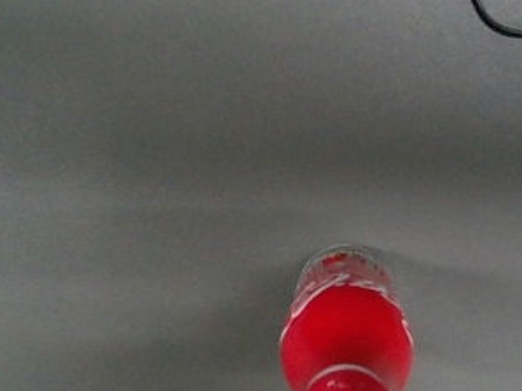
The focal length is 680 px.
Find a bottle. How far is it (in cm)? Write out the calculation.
Position in the image: (344, 336)
Edge pixels: (284, 376), (412, 347)
Size in pixels = sqrt((412 - 284)^2 + (376 - 347)^2) = 131 px
Physical size: about 4.5 cm
Depth = focal length * physical size / size in pixels = 680 * 4.5 / 131 = 23.4 cm
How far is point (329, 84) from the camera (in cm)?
35.1
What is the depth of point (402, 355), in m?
0.230
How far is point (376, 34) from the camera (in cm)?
34.8
